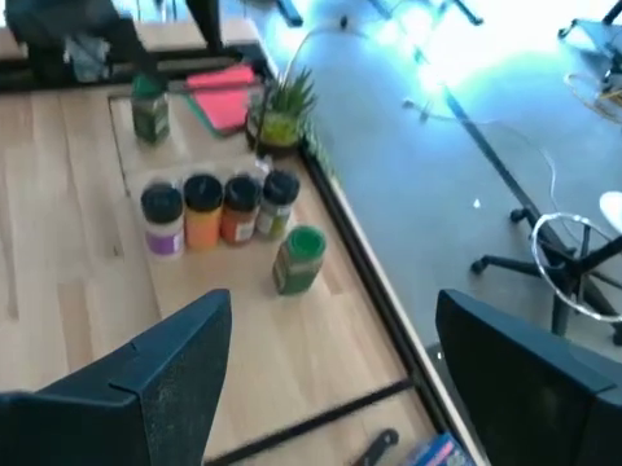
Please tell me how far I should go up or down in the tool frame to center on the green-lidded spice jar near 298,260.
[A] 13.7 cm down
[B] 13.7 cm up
[A]
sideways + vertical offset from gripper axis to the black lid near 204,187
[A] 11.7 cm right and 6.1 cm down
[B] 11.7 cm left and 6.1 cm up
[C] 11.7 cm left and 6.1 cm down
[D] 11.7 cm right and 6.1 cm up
[C]
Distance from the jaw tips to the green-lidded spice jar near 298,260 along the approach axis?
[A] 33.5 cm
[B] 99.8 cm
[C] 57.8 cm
[A]
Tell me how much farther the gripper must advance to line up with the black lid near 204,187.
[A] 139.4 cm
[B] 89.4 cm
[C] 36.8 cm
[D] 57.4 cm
[C]
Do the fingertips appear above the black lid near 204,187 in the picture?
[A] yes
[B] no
[B]
